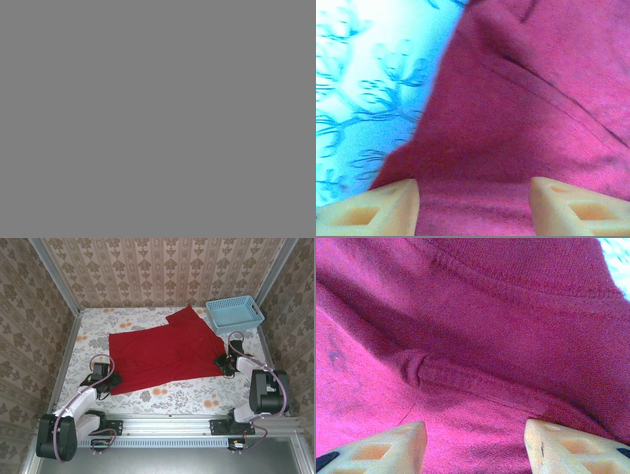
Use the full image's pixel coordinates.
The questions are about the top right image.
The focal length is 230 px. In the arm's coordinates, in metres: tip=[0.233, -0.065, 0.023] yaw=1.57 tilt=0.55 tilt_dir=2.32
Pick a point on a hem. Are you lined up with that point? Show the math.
Hem: pixel (556, 88)
Going straight down, the gripper lands at: (467, 181)
Error right in the picture ≈ 0.040 m
Error up in the picture ≈ 0.039 m
Picture right, in the arm's axes = (cos(yaw), sin(yaw)) = (cos(1.57), sin(1.57)) = (0.001, 1.000)
Picture up, in the arm's axes = (-sin(yaw), cos(yaw)) = (-1.000, 0.001)
Move = error right · picture right + error up · picture up = 0.040 · (0.001, 1.000) + 0.039 · (-1.000, 0.001) = (-0.039, 0.040) m
Goal = tip + move = (0.233, -0.065) + (-0.039, 0.040) = (0.194, -0.025) m
Length of the move = √((-0.039)² + 0.040²) = 0.056 m
Lined up (within 0.02 m)? 0.056 ≥ 0.02, so no
